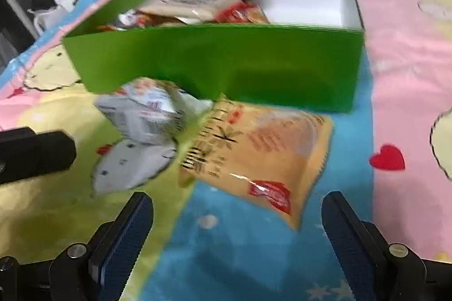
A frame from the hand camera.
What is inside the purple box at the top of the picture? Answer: The box is green, not purple; it holds some packets.
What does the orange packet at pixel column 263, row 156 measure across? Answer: 8.5 cm
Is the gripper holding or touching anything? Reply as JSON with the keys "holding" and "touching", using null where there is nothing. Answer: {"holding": null, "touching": null}
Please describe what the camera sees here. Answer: Black gripper fingers reach in over a colourful cloth with pink, blue and yellow areas, printed with cartoon shapes, stars and hearts. An orange packet and a crumpled silvery one lie on the cloth. Behind them is an open box with more packets inside.
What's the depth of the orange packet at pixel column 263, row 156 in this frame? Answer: 16.1 cm
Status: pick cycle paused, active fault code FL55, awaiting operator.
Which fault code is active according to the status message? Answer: The active fault code is FL55.
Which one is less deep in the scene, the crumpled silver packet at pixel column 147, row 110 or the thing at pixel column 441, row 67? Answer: the crumpled silver packet
